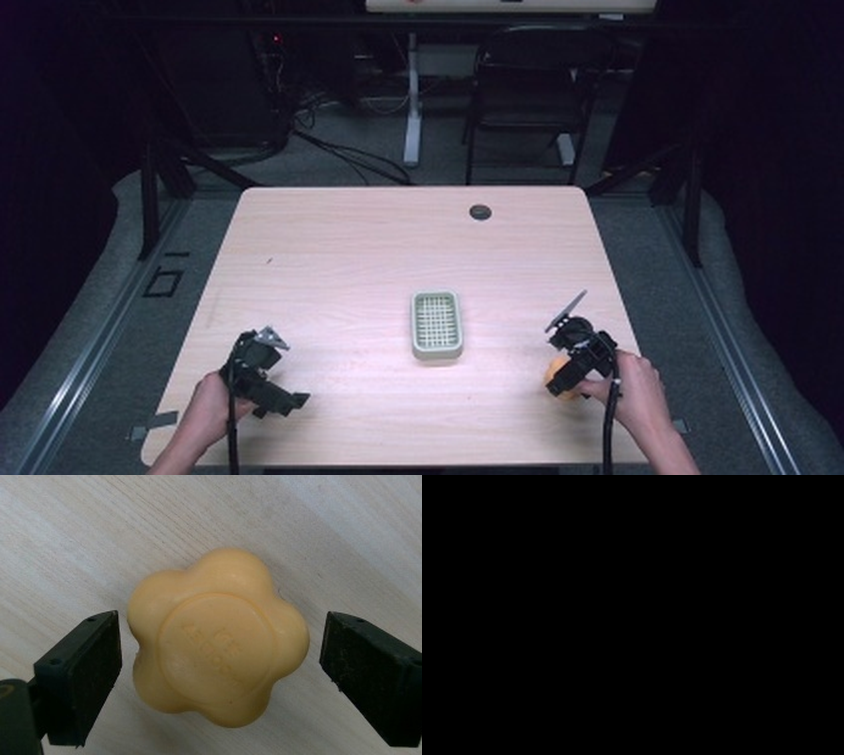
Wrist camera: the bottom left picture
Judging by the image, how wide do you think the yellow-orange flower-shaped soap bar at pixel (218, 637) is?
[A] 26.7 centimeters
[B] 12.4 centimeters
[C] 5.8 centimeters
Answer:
C
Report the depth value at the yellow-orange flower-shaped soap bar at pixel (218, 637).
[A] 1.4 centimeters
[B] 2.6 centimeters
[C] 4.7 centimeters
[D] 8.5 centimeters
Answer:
D
